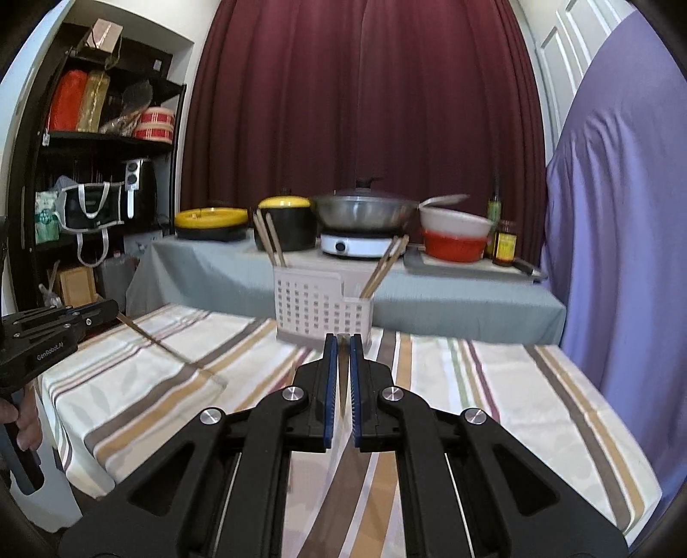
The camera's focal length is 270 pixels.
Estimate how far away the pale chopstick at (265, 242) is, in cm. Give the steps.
Real span ≈ 10.6 cm
Edge pixels: (255, 212), (273, 266)
Span in the image = √((273 − 255)² + (266 − 212)²) = 57 px
Distance from the camera = focal length × real span / span in the image = 270 × 10.6 / 57 = 50.2 cm
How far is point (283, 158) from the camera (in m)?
1.154
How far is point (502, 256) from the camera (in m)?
0.654
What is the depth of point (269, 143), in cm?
112.7
